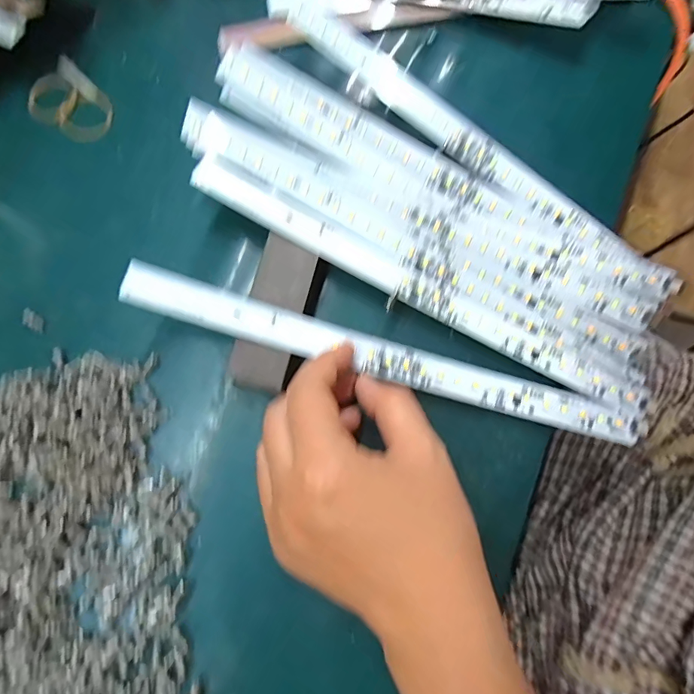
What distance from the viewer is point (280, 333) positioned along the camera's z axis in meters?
0.244

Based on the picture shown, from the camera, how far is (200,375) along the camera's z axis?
0.850ft

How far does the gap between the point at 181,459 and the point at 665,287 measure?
0.949 feet

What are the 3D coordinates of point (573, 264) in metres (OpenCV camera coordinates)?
(0.131, -0.048, 0.262)

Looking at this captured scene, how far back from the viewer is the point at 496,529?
238 mm

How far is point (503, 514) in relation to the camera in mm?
241

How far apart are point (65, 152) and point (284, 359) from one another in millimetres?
206

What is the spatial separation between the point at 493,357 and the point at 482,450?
5.2 cm

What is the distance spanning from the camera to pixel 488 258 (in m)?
0.261

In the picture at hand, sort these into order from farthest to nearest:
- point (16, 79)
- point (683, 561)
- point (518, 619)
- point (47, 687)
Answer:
1. point (518, 619)
2. point (16, 79)
3. point (683, 561)
4. point (47, 687)

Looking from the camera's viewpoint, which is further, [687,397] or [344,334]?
[687,397]

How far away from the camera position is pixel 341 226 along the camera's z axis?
0.859 feet

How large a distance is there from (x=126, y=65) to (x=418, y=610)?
0.368 metres

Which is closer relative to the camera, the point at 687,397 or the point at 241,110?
the point at 241,110

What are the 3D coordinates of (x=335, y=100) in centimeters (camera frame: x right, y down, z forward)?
(-0.7, -14.6, 26.9)

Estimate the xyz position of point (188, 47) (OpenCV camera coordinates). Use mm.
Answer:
(-110, -209, 317)

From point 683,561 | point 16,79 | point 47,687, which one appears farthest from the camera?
point 16,79

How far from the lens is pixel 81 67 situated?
307mm

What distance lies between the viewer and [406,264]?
262mm

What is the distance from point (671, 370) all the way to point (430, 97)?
10.82 inches

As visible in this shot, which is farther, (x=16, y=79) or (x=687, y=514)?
(x=16, y=79)

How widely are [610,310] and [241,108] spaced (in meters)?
0.242

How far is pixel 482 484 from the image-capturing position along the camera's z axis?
0.248m
